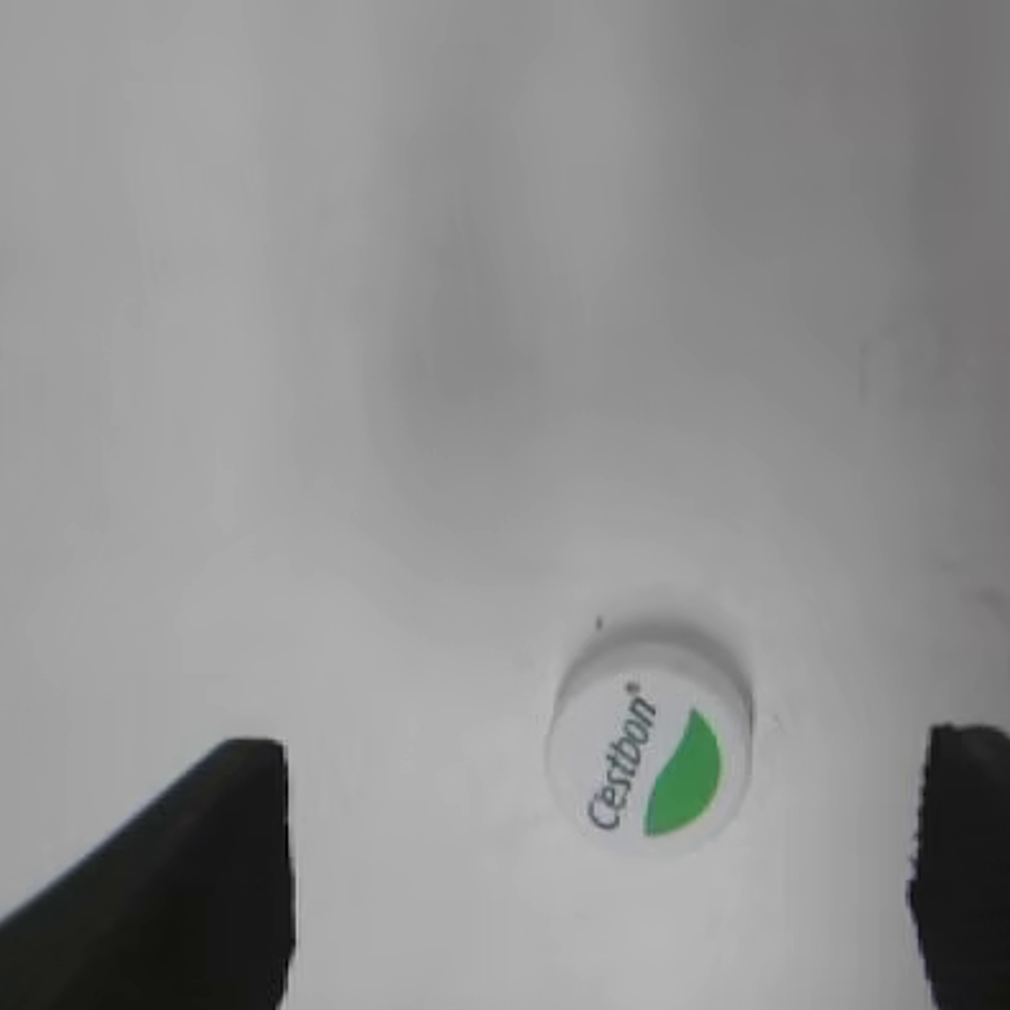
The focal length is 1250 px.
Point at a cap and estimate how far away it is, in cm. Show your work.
Pixel: (654, 751)
Endpoints: (650, 623), (650, 842)
Size in the image = 842 − 623 = 219 px
Physical size ≈ 3.3 cm
Distance from the camera = focal length × physical size ÷ size in the image = 1250 × 3.3 ÷ 219 = 18.8 cm
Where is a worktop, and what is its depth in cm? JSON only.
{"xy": [184, 307], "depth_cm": 18.7}
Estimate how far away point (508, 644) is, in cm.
19.4
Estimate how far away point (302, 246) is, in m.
0.183
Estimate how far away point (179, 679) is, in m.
0.200
